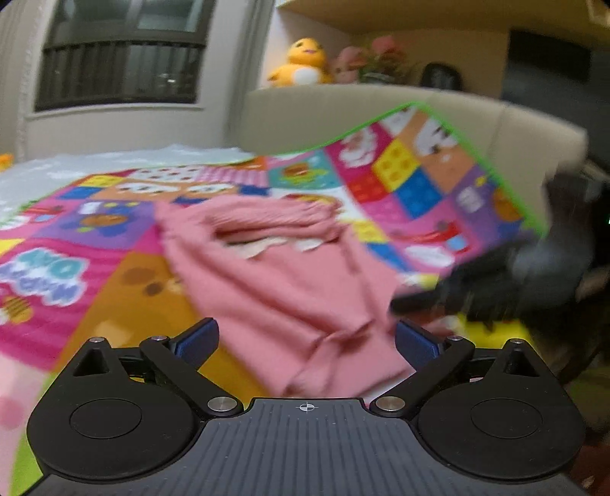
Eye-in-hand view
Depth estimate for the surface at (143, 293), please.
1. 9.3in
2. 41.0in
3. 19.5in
1
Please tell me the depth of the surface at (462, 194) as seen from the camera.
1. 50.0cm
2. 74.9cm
1
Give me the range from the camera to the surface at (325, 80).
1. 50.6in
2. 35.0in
1
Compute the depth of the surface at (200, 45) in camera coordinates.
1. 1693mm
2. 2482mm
1
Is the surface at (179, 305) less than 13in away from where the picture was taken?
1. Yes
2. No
1
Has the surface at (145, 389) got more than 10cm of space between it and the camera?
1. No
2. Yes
1
